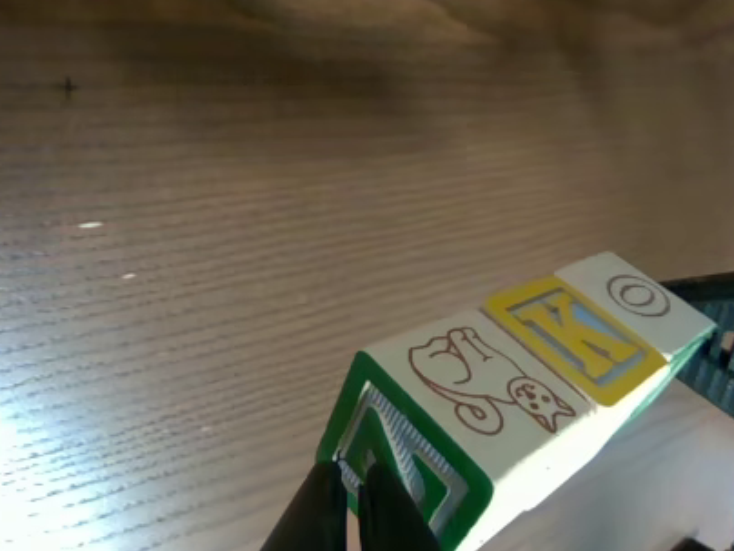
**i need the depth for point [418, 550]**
Close to 6.5 centimetres.

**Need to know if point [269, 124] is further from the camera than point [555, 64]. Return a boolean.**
false

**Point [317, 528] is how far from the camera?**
About 6.9 centimetres from the camera.

